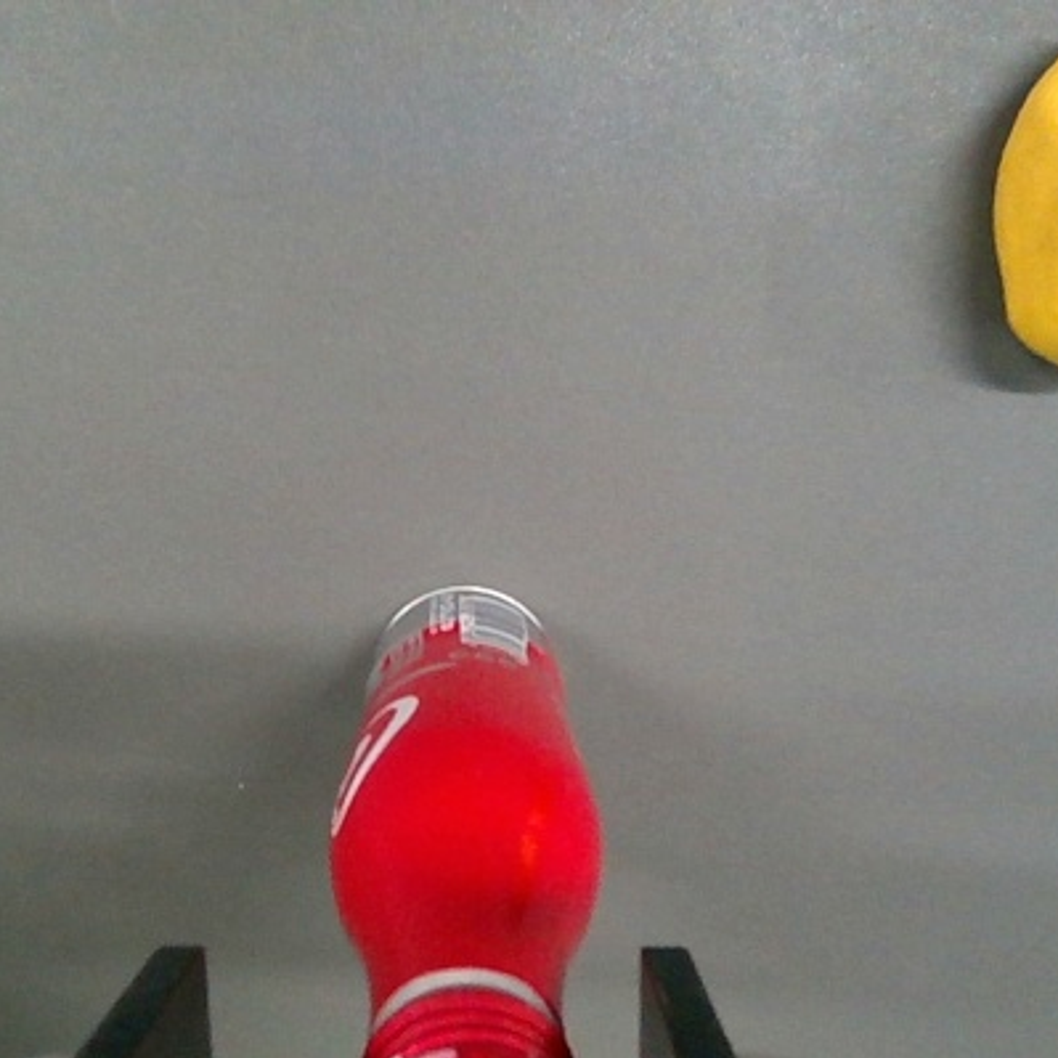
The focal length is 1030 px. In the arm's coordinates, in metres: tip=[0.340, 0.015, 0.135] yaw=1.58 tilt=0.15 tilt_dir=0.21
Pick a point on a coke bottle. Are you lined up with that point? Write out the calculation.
Coke bottle: at (462, 916)
Going straight down, the gripper lands at: (409, 988)
Gap right in the picture ≈ 0.009 m
Gap up in the picture ≈ 0.014 m
Picture right, in the arm's axes = (cos(yaw), sin(yaw)) = (cos(1.58), sin(1.58)) = (-0.009, 1.000)
Picture up, in the arm's axes = (-sin(yaw), cos(yaw)) = (-1.000, -0.009)
Move = gap right * picture right + gap up * picture up = 0.009 * (-0.009, 1.000) + 0.014 * (-1.000, -0.009) = (-0.014, 0.009) m
Goal = tip + move = (0.340, 0.015) + (-0.014, 0.009) = (0.326, 0.024) m
Distance to move = sqrt((-0.014)^2 + 0.009^2) = 0.017 m
Lined up (within 0.02 m)? 0.017 < 0.02, so yes
